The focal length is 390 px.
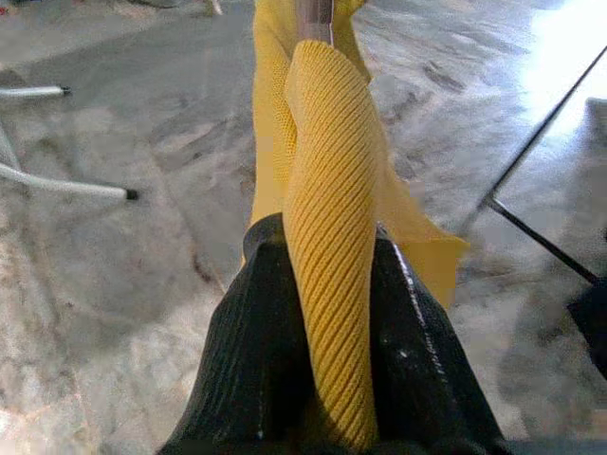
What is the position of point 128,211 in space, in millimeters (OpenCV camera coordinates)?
(-433, -29, 954)

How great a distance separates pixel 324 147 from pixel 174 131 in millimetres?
1162

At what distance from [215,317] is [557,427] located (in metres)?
0.88

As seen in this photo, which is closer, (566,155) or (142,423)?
(142,423)

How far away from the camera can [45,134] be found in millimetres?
1117

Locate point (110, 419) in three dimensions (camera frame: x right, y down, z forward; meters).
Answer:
(-0.345, 0.350, 0.686)

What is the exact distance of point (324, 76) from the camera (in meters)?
0.07

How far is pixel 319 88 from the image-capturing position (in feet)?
0.24

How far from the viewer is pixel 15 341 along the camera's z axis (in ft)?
2.51

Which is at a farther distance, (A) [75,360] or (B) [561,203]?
(B) [561,203]

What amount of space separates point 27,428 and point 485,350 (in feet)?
2.85

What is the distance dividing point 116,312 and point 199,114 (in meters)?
0.65

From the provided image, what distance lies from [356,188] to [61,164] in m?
1.20

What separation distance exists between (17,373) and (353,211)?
35.85 inches

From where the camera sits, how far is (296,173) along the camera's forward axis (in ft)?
0.22

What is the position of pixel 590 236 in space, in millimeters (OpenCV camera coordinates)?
(708, 32, 950)

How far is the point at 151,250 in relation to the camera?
0.89 metres

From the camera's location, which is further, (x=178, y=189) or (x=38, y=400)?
(x=178, y=189)

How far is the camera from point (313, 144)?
0.07 m

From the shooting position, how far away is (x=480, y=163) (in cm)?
109.8

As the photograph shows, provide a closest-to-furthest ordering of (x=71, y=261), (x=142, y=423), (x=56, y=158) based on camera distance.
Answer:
(x=142, y=423) → (x=71, y=261) → (x=56, y=158)

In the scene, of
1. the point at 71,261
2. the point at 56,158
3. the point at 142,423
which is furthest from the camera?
the point at 56,158

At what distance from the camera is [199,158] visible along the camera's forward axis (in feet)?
3.50
